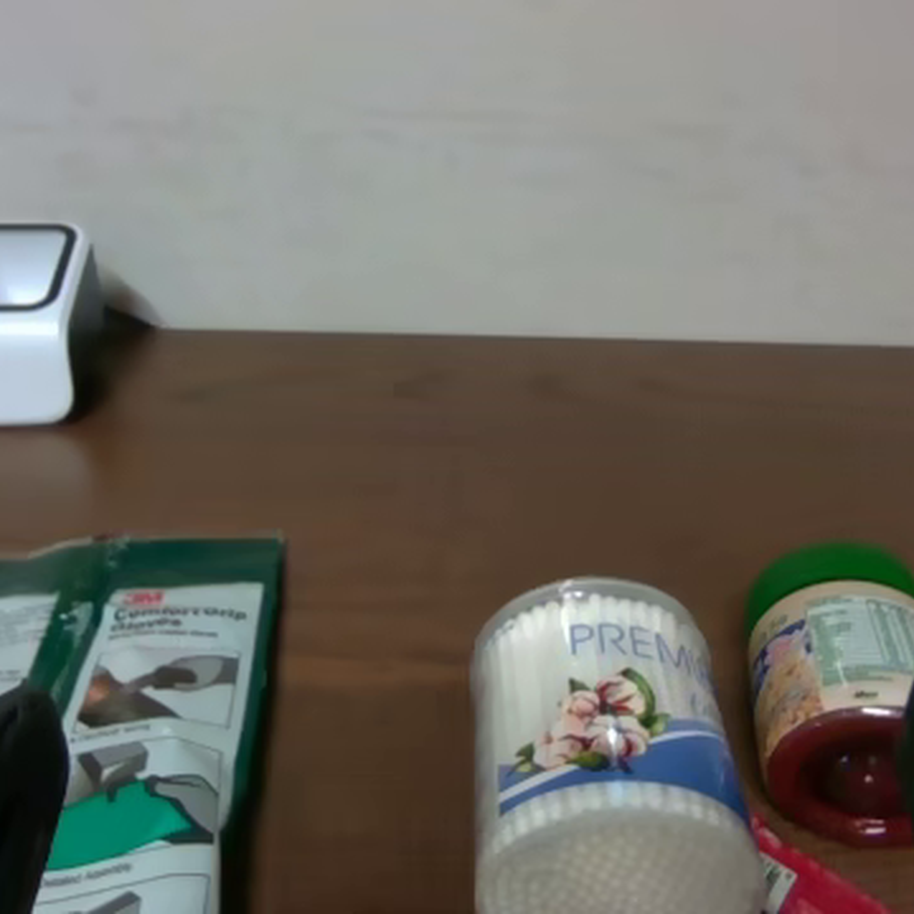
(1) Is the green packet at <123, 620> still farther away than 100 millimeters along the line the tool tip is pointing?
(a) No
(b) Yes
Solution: (b)
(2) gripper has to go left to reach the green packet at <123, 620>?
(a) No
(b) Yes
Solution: (b)
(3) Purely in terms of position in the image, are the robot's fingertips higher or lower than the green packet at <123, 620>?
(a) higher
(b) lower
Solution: (b)
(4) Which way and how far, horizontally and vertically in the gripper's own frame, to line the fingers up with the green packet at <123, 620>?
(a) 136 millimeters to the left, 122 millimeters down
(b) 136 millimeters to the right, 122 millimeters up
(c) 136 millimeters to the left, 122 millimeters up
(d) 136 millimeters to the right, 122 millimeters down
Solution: (a)
